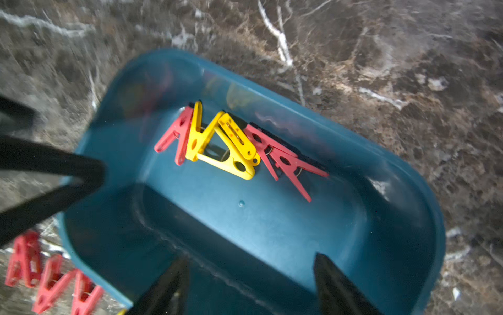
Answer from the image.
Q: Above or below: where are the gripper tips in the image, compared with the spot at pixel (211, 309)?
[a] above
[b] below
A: a
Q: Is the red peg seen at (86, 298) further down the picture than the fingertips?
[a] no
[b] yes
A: b
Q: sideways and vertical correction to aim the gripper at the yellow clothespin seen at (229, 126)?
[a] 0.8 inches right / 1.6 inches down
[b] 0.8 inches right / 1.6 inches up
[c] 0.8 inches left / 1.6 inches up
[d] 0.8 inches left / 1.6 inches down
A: c
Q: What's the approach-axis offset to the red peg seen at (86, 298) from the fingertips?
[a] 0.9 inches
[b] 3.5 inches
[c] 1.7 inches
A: c
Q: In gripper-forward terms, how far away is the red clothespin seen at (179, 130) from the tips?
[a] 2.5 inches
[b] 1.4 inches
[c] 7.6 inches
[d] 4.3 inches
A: d
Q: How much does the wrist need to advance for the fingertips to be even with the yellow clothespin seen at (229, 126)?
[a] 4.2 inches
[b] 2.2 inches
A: a
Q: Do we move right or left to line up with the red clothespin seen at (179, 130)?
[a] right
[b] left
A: b
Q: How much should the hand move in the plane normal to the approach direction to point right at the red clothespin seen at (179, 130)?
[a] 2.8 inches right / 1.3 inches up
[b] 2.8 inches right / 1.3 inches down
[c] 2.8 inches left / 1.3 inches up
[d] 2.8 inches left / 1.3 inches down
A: c
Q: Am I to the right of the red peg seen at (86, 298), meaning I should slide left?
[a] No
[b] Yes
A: b
